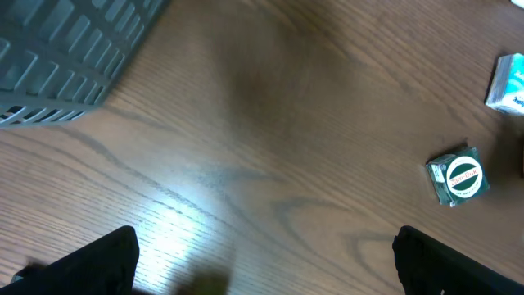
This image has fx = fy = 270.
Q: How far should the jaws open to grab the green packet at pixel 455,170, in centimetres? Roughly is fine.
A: 7 centimeters.
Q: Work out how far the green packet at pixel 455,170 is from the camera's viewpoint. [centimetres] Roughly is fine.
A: 35 centimeters.
